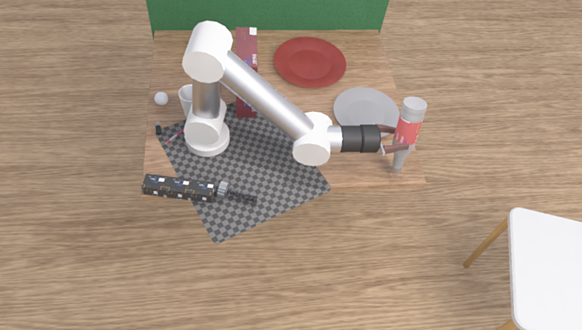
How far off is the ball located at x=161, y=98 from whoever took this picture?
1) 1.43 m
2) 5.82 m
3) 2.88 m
1) 1.43 m
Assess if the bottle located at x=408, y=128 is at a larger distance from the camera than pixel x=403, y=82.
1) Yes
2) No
2) No
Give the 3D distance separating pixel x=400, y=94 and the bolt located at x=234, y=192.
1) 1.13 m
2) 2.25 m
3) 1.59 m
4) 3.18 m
3) 1.59 m
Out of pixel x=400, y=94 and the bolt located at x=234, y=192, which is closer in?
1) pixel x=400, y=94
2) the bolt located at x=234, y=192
2) the bolt located at x=234, y=192
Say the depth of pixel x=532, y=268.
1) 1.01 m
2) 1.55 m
2) 1.55 m
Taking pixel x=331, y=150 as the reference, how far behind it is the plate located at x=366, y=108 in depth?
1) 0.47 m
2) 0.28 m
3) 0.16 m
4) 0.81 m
2) 0.28 m
